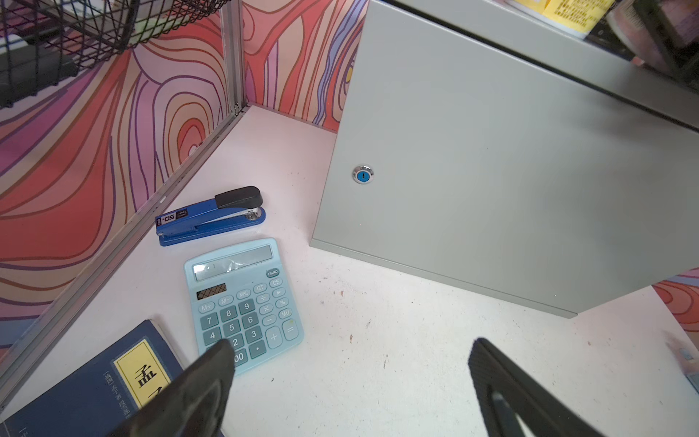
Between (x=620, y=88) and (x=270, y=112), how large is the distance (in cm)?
63.1

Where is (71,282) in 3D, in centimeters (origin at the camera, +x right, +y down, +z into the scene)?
(-39.0, 8.8, 33.9)

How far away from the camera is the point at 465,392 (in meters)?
0.35

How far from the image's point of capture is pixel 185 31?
1.386 feet

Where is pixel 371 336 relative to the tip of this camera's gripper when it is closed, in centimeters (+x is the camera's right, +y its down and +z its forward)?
(2.9, 11.7, 26.6)

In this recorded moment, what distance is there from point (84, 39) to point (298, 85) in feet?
1.61

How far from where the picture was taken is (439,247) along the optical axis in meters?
0.38

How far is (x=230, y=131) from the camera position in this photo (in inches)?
21.47

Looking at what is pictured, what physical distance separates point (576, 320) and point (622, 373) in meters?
0.10

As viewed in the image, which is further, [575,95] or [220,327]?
[220,327]

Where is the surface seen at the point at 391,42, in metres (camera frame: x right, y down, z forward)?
(0.033, -0.134, 0.202)

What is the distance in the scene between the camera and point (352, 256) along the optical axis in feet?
1.40

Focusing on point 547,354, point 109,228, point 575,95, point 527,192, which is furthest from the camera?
point 547,354

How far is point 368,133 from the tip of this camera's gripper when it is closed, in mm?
215

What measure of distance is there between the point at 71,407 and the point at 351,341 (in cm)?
29.3

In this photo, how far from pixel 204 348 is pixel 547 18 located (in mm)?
446

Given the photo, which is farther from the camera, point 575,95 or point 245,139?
point 245,139

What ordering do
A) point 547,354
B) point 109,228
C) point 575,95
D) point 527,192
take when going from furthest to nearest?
point 547,354 > point 109,228 > point 527,192 > point 575,95

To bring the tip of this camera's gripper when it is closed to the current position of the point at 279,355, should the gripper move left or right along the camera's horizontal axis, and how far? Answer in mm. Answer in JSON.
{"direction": "left", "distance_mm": 93}

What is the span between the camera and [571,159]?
255mm

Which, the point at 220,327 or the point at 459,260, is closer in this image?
the point at 220,327

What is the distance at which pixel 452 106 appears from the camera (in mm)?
232

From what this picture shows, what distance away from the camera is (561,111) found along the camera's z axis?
0.22 meters

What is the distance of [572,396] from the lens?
0.39 meters

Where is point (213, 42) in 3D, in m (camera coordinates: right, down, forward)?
(-0.290, -0.337, 0.509)

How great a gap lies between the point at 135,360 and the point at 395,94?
374 mm

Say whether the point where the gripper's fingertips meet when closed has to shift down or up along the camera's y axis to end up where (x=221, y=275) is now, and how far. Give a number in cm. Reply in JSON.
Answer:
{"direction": "down", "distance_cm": 2.5}
